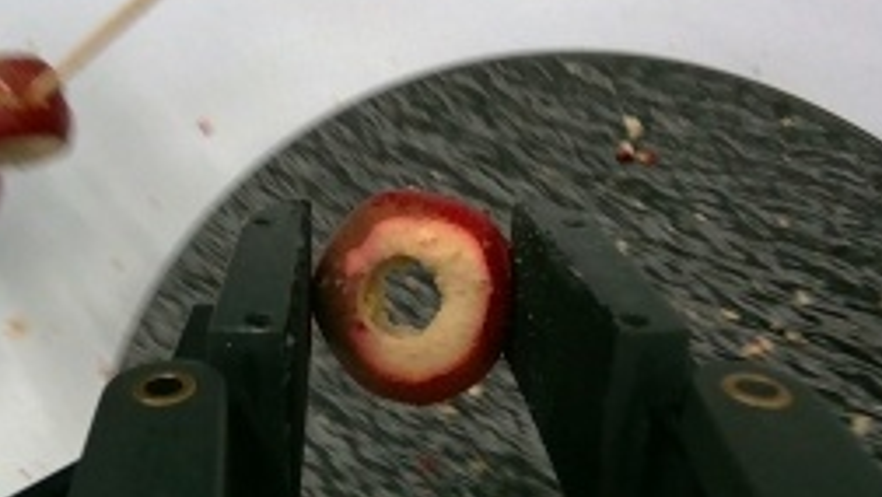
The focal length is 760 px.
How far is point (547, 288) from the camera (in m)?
0.089
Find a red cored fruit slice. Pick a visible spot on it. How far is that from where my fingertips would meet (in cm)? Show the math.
Where the fingertips would meet: at (404, 242), depth ≈ 11.2 cm
Red cored fruit slice: at (411, 232), depth ≈ 10.5 cm
Ahead = object depth − fingertip depth = 10.5 − 11.2 = -0.7 cm
Right of the fingertips ≈ 0.0 cm
Down from the fingertips ≈ -0.2 cm
Total distance = √(ahead² + right² + down²) = √((-0.7)² + 0.0² + (-0.2)²) = 0.7 cm
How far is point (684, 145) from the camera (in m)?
0.188
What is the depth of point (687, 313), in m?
0.175
